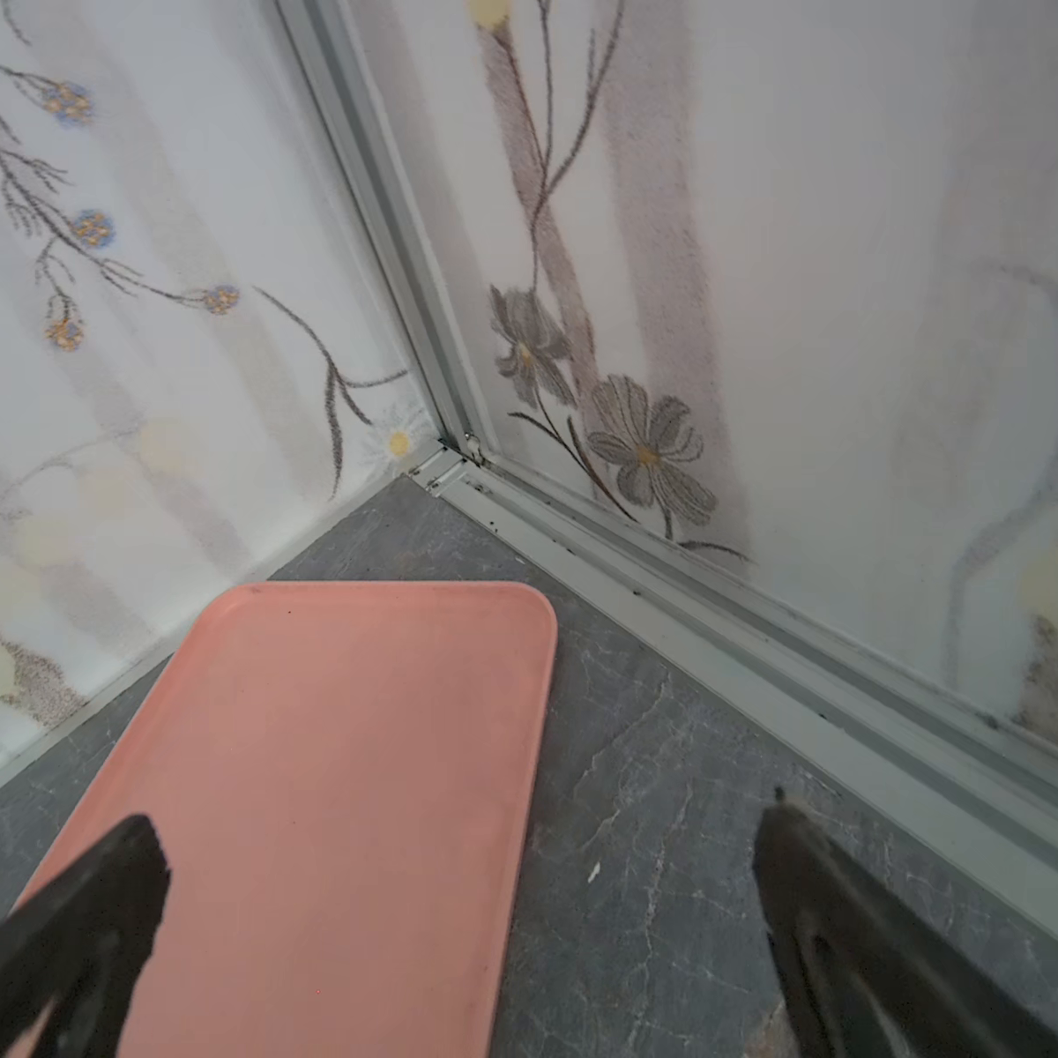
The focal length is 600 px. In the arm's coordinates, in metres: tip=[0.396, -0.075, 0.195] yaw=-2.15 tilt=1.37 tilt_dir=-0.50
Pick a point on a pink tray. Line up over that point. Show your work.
Pink tray: at (339, 777)
Spot straight below the gripper: below the image
Offset right in the image: about -0.132 m
Offset up in the image: about 0.124 m
Image right, in the arm's axes = (cos(yaw), sin(yaw)) = (cos(-2.15), sin(-2.15)) = (-0.547, -0.837)
Image up, in the arm's axes = (-sin(yaw), cos(yaw)) = (0.837, -0.547)
Move = offset right * image right + offset up * image up = -0.132 * (-0.547, -0.837) + 0.124 * (0.837, -0.547) = (0.176, 0.043) m
Target = tip + move = (0.396, -0.075) + (0.176, 0.043) = (0.572, -0.032) m
Distance to move = sqrt(0.176^2 + 0.043^2) = 0.181 m
Lined up before the move (within 0.02 m)? 0.181 >= 0.02, so no
